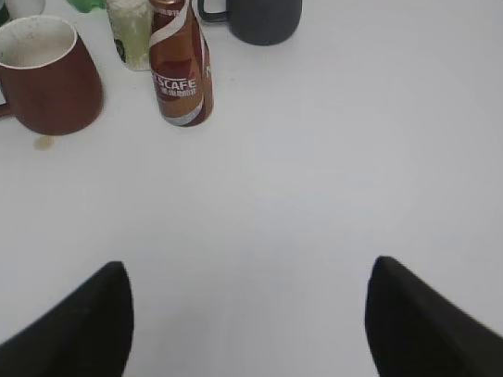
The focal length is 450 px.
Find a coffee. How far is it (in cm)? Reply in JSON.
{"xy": [180, 65], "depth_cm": 40.2}
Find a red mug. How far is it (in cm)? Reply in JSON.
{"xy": [37, 74], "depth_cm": 39.2}
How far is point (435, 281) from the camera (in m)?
0.372
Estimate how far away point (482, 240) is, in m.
0.394
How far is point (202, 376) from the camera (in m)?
0.329
